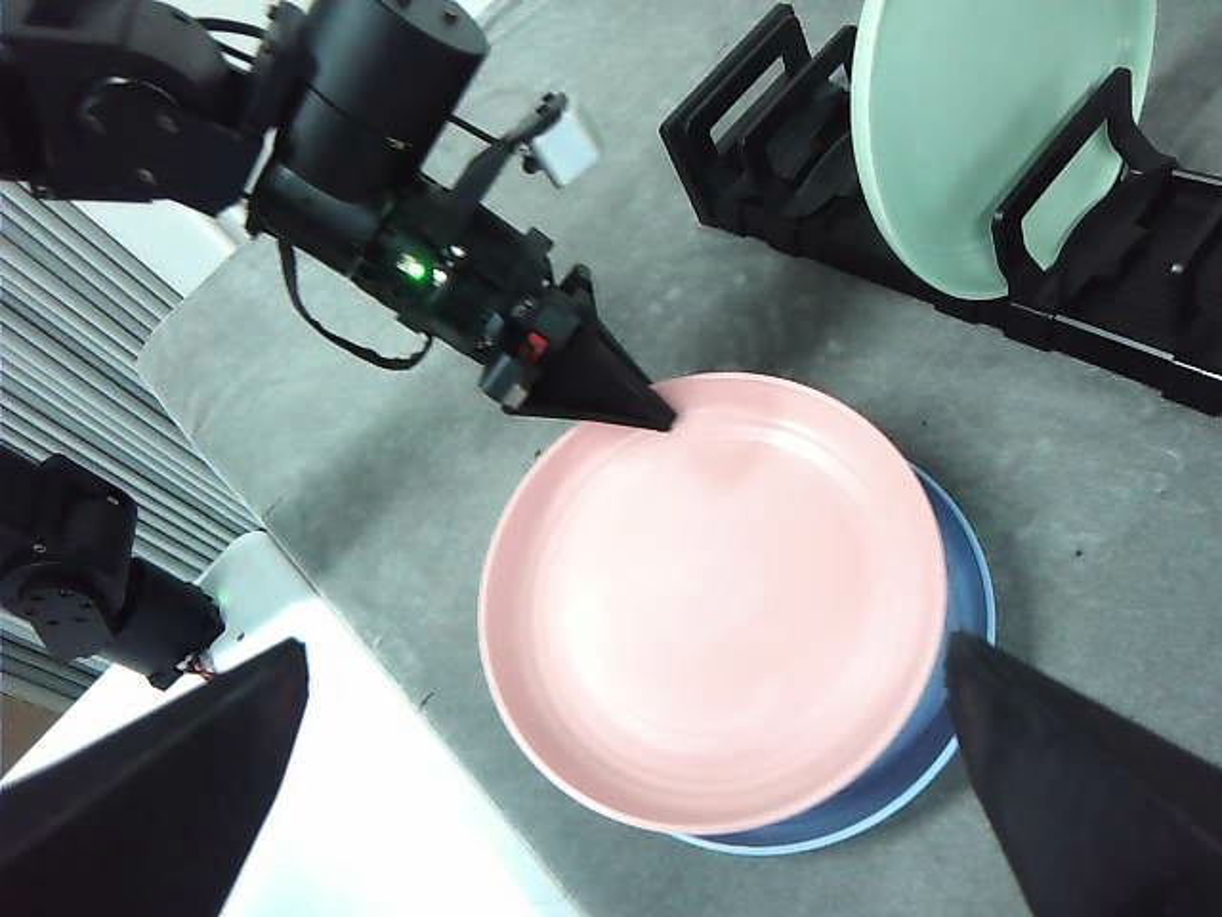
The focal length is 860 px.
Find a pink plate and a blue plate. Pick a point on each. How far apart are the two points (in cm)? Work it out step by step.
Pink plate: pixel (716, 593), depth ≈ 38.4 cm
Blue plate: pixel (965, 572), depth ≈ 36.8 cm
Difference across the image ≈ 10.4 cm
Depth difference = 38.4 - 36.8 = 1.6 cm
Total distance = √(difference across the image² + depth difference²) = √(10.4² + 1.6²) = 10.5 cm
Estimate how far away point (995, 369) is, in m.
0.43
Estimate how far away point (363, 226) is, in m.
0.33
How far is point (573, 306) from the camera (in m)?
0.37
